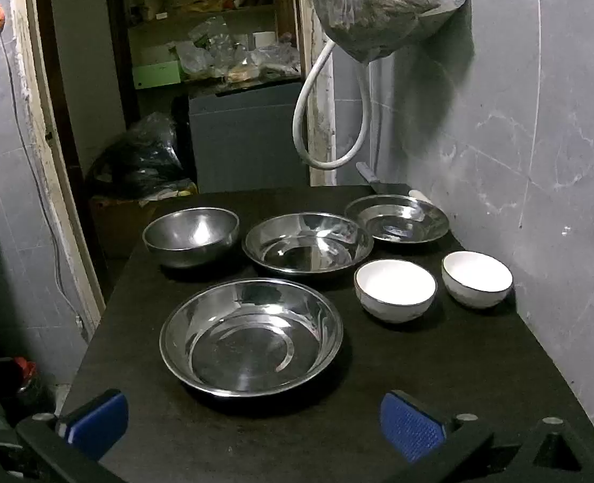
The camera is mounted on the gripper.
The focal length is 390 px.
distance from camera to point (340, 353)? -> about 14.3 inches
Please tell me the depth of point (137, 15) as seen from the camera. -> about 72.0 inches
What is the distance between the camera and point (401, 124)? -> about 30.5 inches
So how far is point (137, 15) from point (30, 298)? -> about 65.0 inches
